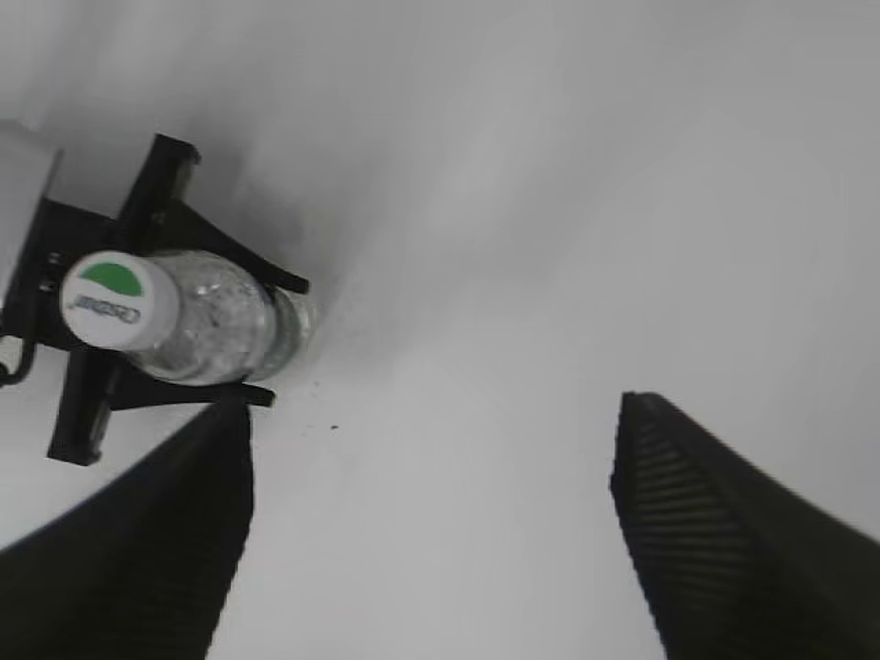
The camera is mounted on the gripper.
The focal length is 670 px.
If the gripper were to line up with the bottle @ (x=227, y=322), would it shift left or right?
left
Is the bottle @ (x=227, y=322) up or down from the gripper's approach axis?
down
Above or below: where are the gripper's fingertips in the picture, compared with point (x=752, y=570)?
above
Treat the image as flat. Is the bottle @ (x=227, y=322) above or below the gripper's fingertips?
above
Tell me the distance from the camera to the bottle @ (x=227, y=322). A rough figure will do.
0.27 metres
